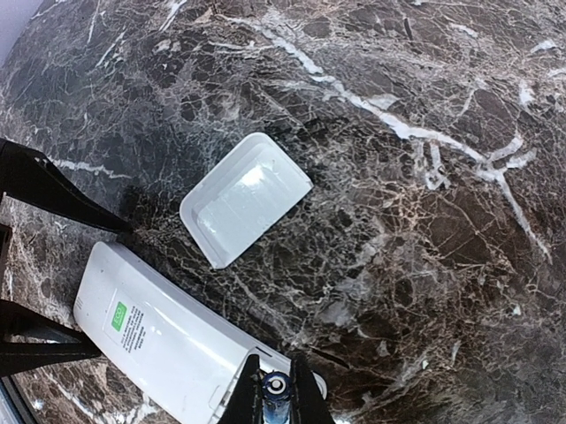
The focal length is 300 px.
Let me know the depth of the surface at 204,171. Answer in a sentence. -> The range from the camera to the surface at 204,171 is 15.0 cm.
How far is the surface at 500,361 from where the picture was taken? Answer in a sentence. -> Looking through the camera, the surface at 500,361 is about 9.1 cm away.
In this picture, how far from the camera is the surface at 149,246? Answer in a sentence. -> Measured from the camera, the surface at 149,246 is 15.3 cm away.
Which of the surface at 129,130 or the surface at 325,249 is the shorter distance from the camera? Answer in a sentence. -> Between the surface at 129,130 and the surface at 325,249, the one closer to the camera is the surface at 325,249.
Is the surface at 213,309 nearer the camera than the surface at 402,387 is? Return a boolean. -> False
